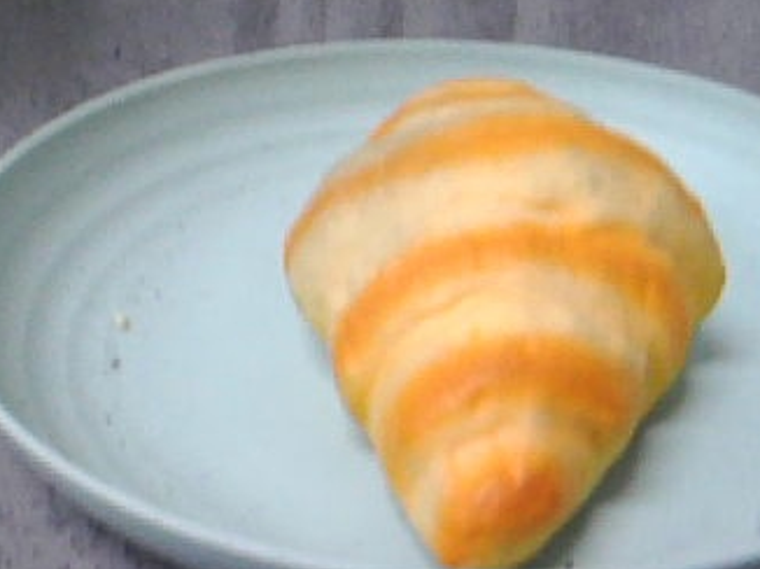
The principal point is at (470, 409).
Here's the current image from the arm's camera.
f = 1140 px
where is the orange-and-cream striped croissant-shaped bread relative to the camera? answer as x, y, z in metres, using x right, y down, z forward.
(0.006, -0.023, 0.192)
